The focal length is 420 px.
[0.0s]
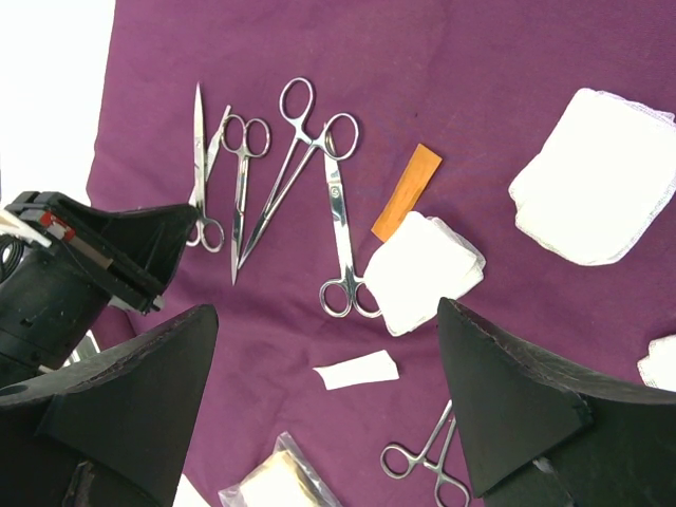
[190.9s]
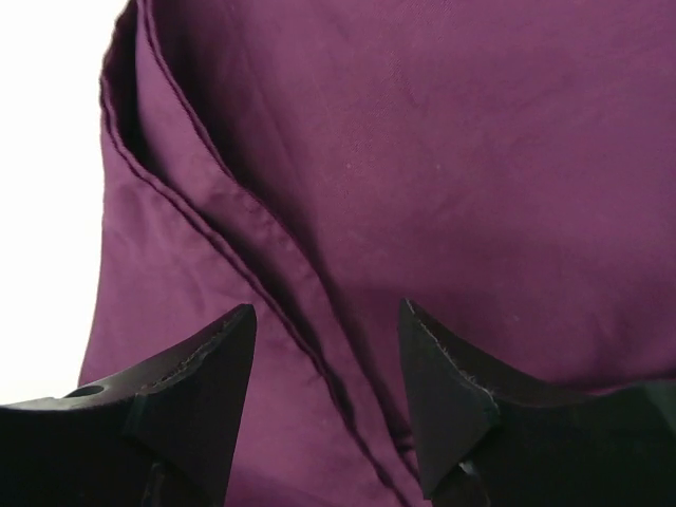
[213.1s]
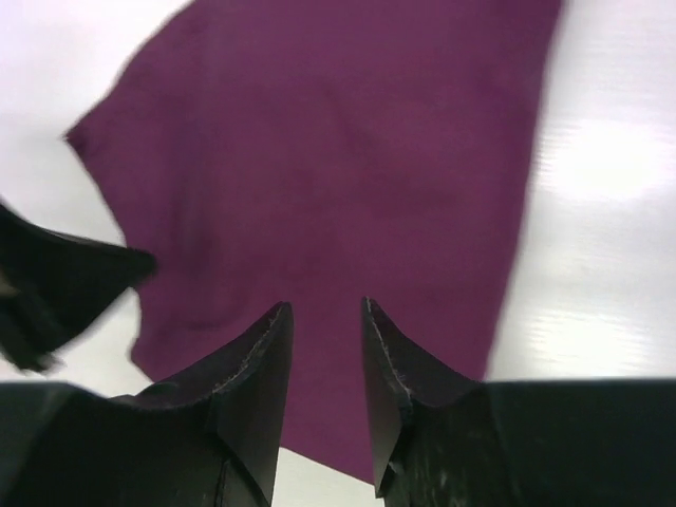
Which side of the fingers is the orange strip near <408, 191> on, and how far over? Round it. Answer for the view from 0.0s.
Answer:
I'd say 5 centimetres to the right.
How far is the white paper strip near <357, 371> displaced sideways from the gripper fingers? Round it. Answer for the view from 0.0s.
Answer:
Maybe 2 centimetres to the right.
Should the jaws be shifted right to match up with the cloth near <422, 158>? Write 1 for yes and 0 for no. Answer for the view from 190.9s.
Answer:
1
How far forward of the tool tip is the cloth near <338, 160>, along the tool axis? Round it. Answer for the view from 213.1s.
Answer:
Roughly 14 centimetres ahead of the tips.
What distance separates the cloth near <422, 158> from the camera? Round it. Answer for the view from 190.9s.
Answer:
It's 15 centimetres away.
